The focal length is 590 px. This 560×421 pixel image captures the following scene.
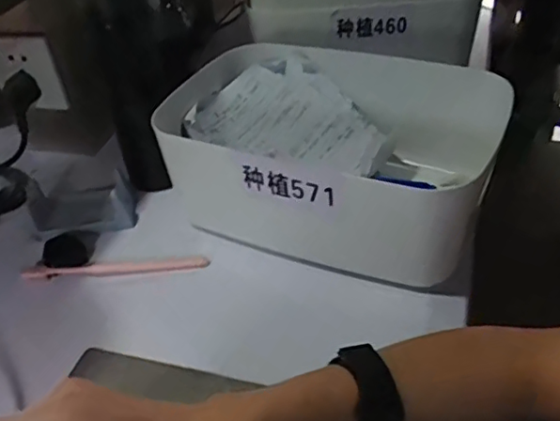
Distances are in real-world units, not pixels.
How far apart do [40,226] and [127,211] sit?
89mm

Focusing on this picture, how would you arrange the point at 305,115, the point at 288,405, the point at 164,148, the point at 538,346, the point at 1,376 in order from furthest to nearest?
the point at 305,115 → the point at 164,148 → the point at 1,376 → the point at 538,346 → the point at 288,405

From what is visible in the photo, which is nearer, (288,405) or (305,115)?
(288,405)

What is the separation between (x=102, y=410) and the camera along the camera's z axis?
29.5 cm

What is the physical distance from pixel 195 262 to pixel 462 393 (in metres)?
0.267

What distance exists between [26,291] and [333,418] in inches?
12.94

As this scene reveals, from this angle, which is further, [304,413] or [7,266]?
[7,266]

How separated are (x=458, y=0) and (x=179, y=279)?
42.7cm

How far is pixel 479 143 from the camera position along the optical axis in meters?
0.598

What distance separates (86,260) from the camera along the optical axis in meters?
0.567

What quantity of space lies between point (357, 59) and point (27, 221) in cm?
37.3

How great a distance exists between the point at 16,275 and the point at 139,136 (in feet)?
0.577

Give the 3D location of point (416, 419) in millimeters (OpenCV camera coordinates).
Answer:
(90, 138, 392)

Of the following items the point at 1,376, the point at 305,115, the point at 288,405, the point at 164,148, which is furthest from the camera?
the point at 305,115

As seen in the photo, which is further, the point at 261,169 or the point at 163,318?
the point at 163,318

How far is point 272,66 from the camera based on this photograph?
620mm

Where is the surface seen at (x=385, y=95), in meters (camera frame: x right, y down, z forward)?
(0.115, -0.125, 0.646)

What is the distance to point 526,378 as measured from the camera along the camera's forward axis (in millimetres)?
376

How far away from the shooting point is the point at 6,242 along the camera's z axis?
0.591 meters

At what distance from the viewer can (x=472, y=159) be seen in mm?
622

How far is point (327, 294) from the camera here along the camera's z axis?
534mm

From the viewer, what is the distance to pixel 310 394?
33.8 cm

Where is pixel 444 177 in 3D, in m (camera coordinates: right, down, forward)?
(0.172, -0.035, 0.619)
